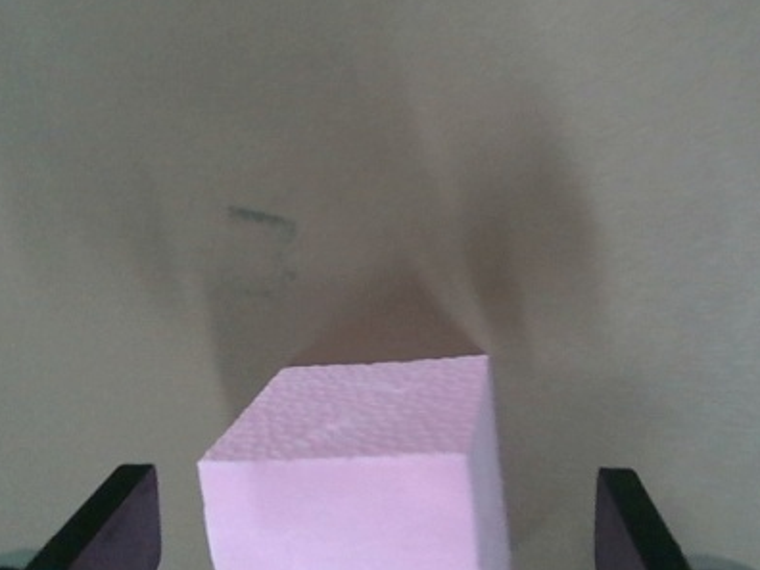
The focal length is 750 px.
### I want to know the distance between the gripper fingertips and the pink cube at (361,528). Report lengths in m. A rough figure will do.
I estimate 0.02 m.

